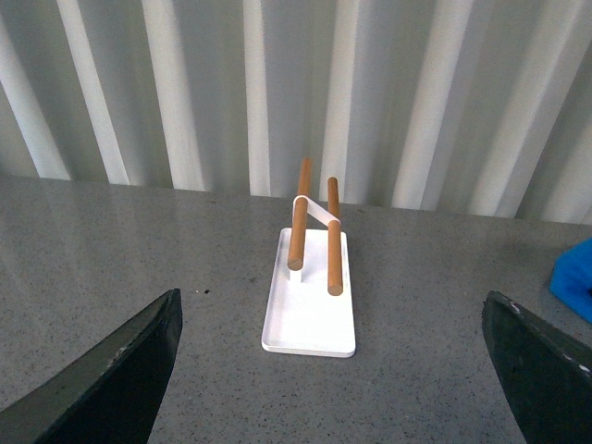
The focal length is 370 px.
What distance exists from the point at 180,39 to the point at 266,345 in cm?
48.9

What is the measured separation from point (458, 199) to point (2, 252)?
2.663 ft

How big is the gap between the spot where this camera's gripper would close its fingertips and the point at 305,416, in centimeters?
30.1

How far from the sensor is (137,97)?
2.261 feet

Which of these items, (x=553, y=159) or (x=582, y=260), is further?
(x=553, y=159)

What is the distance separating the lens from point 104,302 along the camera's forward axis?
477 millimetres

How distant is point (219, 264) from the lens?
0.55m

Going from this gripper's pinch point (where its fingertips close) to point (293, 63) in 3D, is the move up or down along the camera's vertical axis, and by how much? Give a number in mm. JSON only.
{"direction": "up", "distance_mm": 294}

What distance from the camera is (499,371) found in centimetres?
9.3

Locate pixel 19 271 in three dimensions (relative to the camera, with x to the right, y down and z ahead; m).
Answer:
(-0.398, 0.063, 0.526)

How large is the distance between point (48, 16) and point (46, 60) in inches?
3.11

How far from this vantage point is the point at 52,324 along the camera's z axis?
17.51 inches

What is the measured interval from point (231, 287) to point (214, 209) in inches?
8.83

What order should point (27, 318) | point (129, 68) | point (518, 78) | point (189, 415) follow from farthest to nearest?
point (129, 68) > point (518, 78) > point (27, 318) > point (189, 415)

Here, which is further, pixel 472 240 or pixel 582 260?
pixel 472 240

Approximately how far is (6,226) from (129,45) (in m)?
0.38

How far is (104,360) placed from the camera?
0.07 meters

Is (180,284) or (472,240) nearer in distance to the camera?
(180,284)

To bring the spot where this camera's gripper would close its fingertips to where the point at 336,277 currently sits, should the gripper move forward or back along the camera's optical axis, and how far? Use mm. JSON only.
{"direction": "forward", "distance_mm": 257}

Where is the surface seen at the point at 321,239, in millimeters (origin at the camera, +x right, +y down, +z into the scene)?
(42, 19, 615)

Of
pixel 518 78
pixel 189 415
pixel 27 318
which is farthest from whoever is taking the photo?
pixel 518 78

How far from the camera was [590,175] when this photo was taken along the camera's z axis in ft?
2.12

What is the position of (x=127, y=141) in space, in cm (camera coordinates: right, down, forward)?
(-32.8, -16.6, 71.4)

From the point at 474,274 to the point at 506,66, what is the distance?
34.3cm

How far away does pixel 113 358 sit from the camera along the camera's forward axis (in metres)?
0.07

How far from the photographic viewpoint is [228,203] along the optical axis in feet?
2.35

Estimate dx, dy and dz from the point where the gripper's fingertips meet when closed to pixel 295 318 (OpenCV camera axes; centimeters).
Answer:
(-0.9, 9.3, 36.1)
